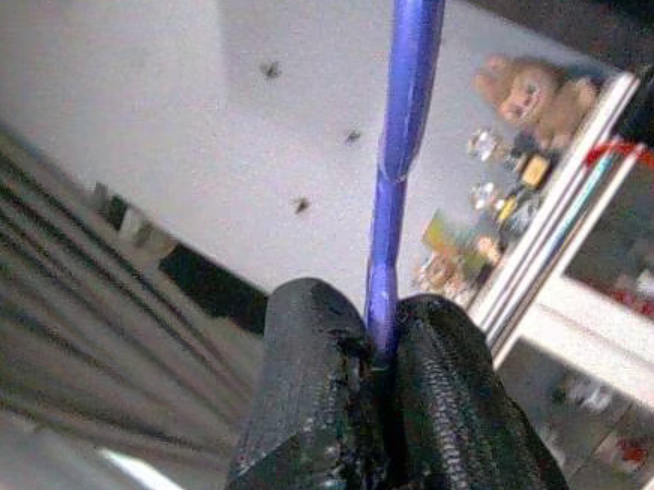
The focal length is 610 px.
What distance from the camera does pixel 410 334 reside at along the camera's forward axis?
7.9 centimetres

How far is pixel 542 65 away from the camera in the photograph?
109.7 cm

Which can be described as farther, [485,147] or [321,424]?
[485,147]

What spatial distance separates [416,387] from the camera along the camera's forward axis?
6.9cm

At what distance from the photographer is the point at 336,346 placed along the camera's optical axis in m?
0.078

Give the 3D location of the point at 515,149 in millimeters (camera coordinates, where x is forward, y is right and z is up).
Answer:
(1144, 356, 181)

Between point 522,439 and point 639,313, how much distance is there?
1003mm

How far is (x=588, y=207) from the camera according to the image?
0.550m

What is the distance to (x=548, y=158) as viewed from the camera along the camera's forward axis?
1112 mm

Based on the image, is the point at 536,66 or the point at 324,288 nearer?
the point at 324,288

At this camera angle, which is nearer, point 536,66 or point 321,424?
point 321,424

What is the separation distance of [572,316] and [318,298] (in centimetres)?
96.9

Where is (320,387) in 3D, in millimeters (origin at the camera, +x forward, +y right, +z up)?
(70, -1, -17)

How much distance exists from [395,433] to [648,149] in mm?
517

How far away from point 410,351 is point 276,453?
0.022m

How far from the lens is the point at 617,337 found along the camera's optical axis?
37.36 inches

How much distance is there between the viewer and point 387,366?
0.252 ft
